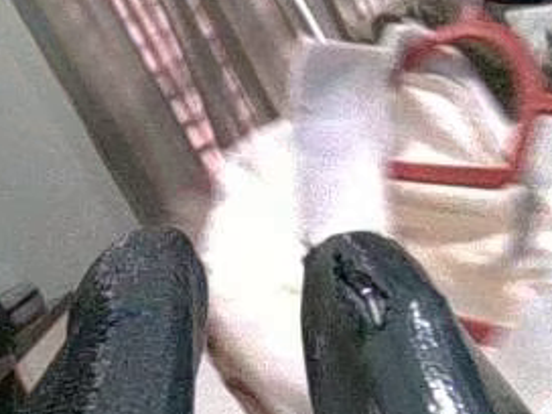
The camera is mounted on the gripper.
Going straight from the surface at 323,272 to the surface at 149,281 covers 19 mm.
The depth of the surface at 366,386 is 71 mm.
In this photo, of the surface at 323,272 and the surface at 526,193, the one closer to the camera is the surface at 323,272.
Relative to the camera, the surface at 390,242 sits at a depth of 88 mm.
The range from the camera to the surface at 506,402 is 69 mm.
From where the picture was taken, the surface at 149,281 is about 79 mm away.
The camera depth at the surface at 378,335 is 74 mm.
